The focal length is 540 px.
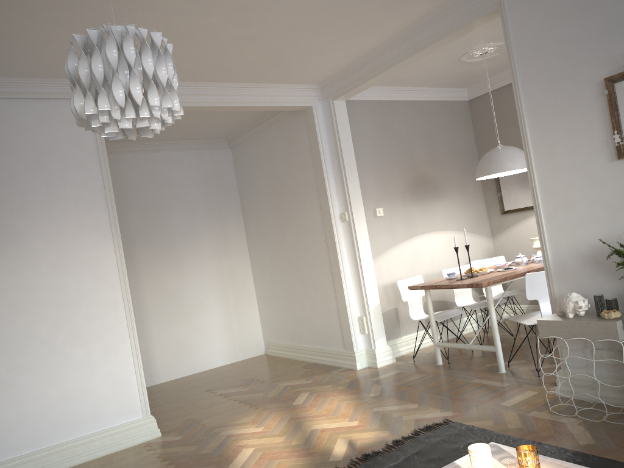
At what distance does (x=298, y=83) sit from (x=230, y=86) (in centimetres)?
69

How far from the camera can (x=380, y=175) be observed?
5669 mm

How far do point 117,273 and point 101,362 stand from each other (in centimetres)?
68

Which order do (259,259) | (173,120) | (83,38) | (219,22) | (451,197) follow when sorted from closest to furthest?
(83,38), (173,120), (219,22), (451,197), (259,259)

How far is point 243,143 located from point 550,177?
13.3ft

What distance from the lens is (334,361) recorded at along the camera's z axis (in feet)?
18.2

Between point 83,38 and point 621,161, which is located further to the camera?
point 621,161

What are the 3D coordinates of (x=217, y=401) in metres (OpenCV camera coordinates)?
(-0.87, 1.46, 4.94)

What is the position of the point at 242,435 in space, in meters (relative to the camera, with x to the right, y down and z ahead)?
(-0.50, 1.38, 3.88)

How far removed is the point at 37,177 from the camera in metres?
3.94

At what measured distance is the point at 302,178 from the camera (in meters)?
5.64

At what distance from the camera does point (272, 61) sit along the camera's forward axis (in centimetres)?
438

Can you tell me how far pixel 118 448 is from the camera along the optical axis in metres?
4.01

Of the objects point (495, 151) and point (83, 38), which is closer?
point (83, 38)

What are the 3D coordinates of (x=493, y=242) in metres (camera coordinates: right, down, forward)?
(2.18, 0.00, 6.49)

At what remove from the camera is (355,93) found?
5113mm

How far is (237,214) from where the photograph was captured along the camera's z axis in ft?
22.7

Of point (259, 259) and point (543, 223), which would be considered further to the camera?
point (259, 259)

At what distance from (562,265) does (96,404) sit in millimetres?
3411

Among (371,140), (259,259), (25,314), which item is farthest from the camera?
(259,259)

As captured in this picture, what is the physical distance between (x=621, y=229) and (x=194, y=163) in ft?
16.1

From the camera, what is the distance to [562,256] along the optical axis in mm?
3454

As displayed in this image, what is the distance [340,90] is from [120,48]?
3.61 metres
